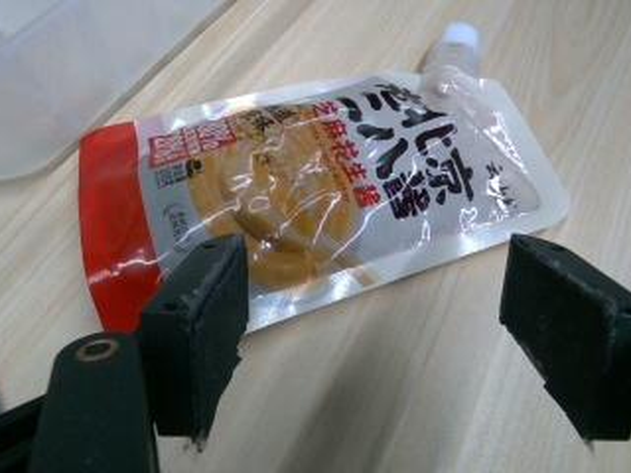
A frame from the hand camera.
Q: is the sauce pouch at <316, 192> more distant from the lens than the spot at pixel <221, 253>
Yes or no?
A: yes
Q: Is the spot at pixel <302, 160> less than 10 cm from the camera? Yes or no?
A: no
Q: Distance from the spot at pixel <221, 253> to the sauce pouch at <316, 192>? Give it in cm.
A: 6 cm
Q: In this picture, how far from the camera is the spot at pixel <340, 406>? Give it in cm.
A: 13 cm
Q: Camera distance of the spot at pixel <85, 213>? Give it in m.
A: 0.14 m
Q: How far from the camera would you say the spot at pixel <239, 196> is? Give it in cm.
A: 14 cm
